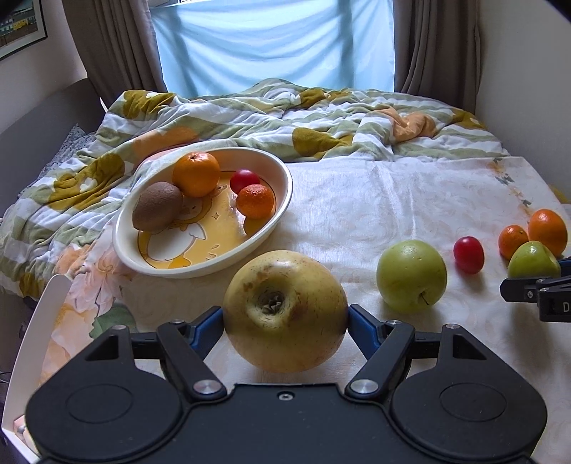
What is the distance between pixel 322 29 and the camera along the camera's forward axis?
1.005 metres

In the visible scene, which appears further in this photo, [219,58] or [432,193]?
[219,58]

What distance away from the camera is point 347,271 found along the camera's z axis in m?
0.216

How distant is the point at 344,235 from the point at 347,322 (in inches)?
4.99

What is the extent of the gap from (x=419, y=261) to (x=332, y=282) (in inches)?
2.97

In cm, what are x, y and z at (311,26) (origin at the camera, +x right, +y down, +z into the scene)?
(13.5, -113.5, 99.7)

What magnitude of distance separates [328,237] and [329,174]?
10.1 cm

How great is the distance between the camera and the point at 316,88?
1007mm

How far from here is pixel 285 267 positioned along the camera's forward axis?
0.407 ft

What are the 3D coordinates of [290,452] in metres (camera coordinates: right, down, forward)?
(0.001, 0.040, 0.042)

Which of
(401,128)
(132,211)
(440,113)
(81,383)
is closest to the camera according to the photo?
(81,383)

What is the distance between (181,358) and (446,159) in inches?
31.73

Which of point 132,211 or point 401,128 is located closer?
point 132,211

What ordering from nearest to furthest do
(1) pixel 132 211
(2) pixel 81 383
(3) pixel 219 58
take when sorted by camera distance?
(2) pixel 81 383 → (1) pixel 132 211 → (3) pixel 219 58

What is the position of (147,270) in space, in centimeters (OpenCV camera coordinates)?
(-11.1, 1.7, 19.4)

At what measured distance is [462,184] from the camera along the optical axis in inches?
10.88

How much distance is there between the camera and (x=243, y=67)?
118.9cm

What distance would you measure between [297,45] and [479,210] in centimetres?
132.9

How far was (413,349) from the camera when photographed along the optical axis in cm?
8.9

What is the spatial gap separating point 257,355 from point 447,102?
59.63 inches

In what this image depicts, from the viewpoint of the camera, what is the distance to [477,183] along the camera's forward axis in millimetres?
275

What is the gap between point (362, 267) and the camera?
0.217 metres

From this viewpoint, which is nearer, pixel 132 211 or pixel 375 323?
pixel 375 323
